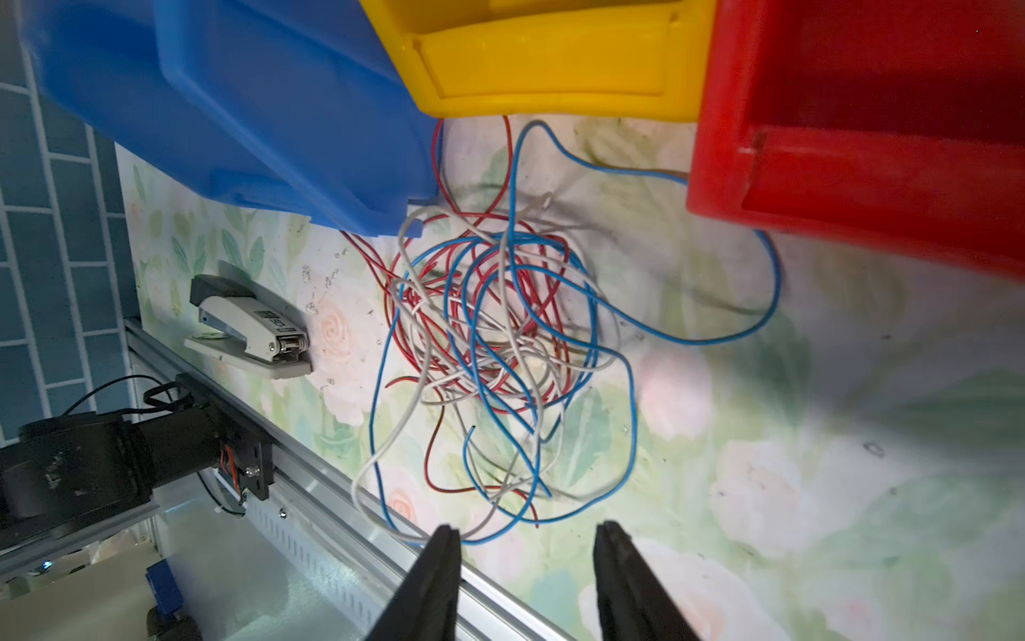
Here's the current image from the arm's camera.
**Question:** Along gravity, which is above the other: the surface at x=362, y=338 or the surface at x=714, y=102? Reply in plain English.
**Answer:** Of the surface at x=362, y=338 and the surface at x=714, y=102, the surface at x=714, y=102 is higher.

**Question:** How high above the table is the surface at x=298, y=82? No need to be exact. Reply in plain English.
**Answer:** Measured up from the table, the surface at x=298, y=82 is at 3 inches.

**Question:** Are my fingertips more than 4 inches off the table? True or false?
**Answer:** False

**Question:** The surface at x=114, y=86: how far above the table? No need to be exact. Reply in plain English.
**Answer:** Relative to the table, the height of the surface at x=114, y=86 is 4 inches.

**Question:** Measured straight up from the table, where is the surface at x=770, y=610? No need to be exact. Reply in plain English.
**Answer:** Relative to the table, the height of the surface at x=770, y=610 is 0 inches.

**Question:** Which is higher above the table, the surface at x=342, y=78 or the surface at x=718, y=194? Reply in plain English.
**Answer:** Of the surface at x=342, y=78 and the surface at x=718, y=194, the surface at x=342, y=78 is higher.

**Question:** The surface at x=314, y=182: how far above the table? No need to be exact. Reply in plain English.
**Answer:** The surface at x=314, y=182 is 3 inches above the table.

